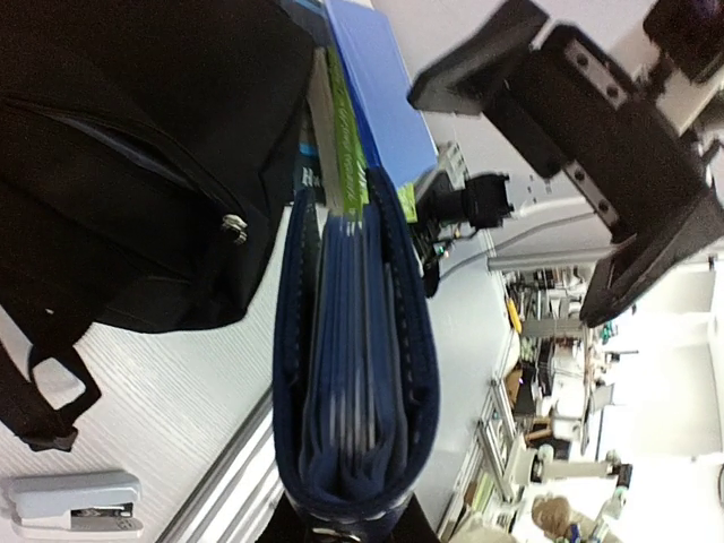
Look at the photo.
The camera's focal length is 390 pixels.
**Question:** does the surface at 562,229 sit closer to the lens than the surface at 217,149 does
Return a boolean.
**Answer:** False

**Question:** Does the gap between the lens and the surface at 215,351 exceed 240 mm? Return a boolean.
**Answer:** True

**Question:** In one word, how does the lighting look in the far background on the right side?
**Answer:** Overexposed

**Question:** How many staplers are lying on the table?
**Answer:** One

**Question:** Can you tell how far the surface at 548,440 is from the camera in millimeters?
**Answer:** 3446

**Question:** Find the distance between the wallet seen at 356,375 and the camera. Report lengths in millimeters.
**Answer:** 62

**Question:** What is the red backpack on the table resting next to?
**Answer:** The backpack is black, not red; it's next to some books.

